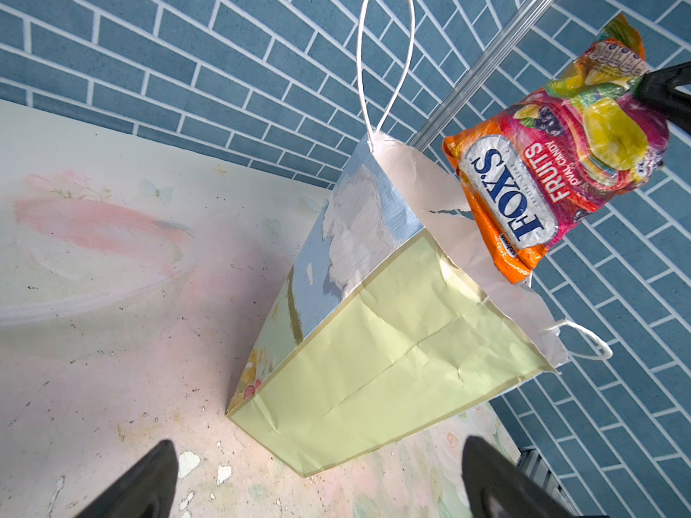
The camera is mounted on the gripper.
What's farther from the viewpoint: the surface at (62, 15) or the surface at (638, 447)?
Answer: surface at (638, 447)
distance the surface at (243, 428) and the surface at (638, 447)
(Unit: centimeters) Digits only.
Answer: 74.5
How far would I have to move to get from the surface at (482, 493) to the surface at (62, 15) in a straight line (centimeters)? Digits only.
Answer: 54.4
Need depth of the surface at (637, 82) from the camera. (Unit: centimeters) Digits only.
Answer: 21.4
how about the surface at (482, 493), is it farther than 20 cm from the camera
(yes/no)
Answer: No
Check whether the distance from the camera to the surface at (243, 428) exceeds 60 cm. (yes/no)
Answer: No
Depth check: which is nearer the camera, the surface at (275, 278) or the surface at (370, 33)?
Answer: surface at (275, 278)
